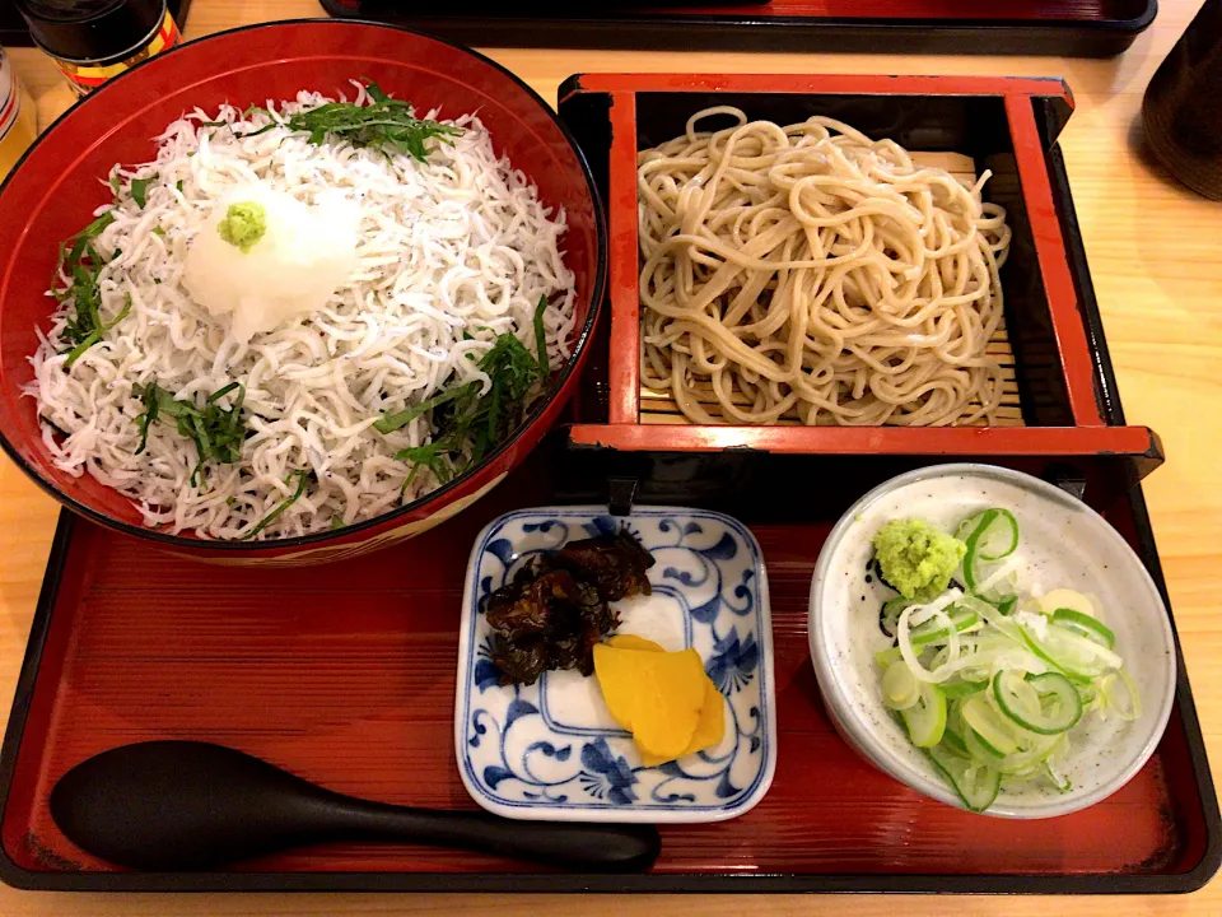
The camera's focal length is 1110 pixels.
Q1. Would a 2 inches slot accommodate the dark brown pickled vegetable widthwise?
A1. Yep.

Q2. Find the depth of the red lacquer seiro box. Tell me briefly.
A2. Roughly 16.0 inches from the viewpoint.

Q3. Width of the white ceramic bowl at x=1050, y=563 please. Tell me briefly.
A3. Somewhere near 4.2 inches.

Q4. Let me know the length of the black plastic spoon. Answer in a sentence.
A4. It comes to about 6.8 inches.

Q5. Can you estimate how wide the buckwheat noodle at x=816, y=279 actually is? Tell me briefly.
A5. Best guess: 5.0 inches.

